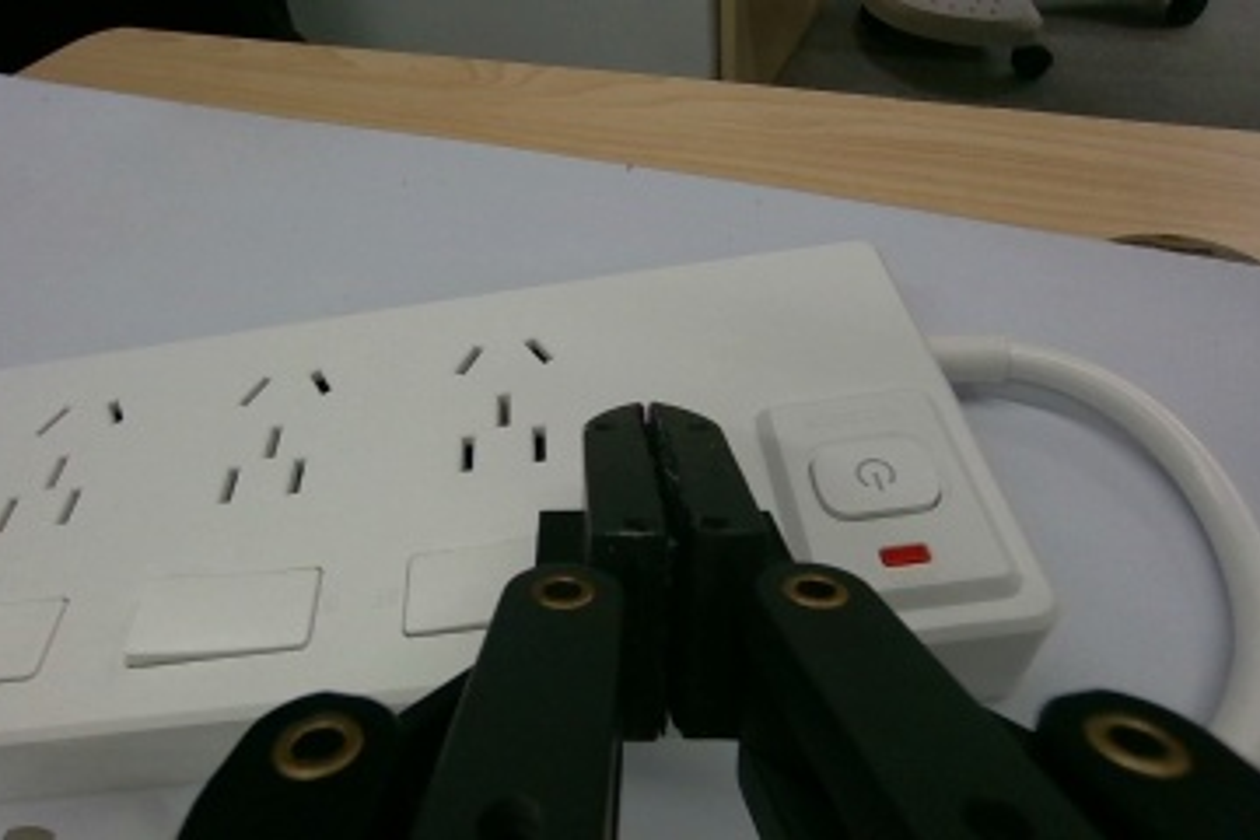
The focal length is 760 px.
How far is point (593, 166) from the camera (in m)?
0.235
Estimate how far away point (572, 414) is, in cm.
13.5
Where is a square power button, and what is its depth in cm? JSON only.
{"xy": [876, 477], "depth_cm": 11.5}
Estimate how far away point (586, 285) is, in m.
0.158
